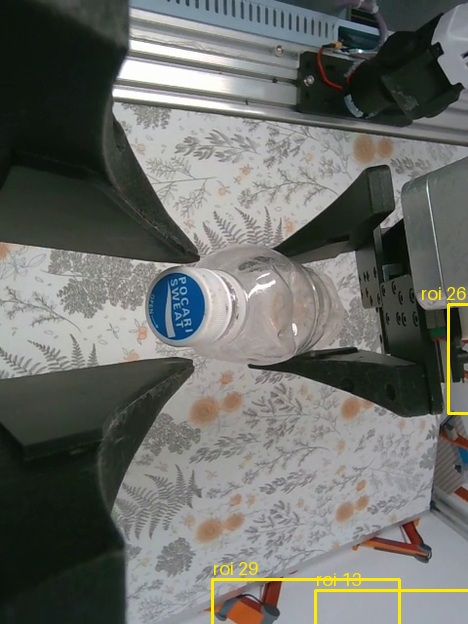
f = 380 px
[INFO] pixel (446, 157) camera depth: 62 centimeters.
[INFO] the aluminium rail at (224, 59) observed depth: 45 centimeters.
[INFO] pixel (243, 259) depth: 18 centimeters.
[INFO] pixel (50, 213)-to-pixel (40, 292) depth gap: 34 centimeters.
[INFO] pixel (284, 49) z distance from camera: 47 centimeters.
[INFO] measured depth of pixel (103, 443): 6 centimeters.
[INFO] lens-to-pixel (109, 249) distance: 12 centimeters.
